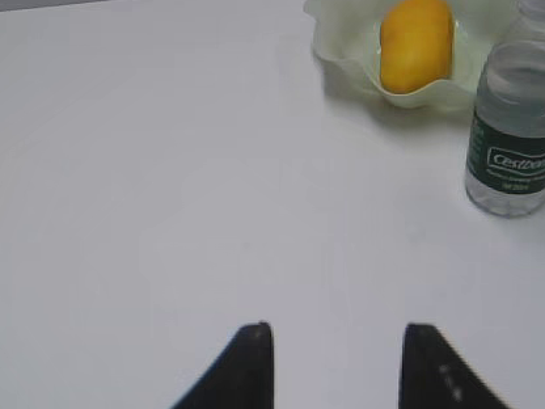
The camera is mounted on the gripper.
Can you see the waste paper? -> no
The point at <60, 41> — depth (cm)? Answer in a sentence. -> The distance between the camera and the point at <60, 41> comes out to 63.8 cm.
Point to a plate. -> <349, 0>
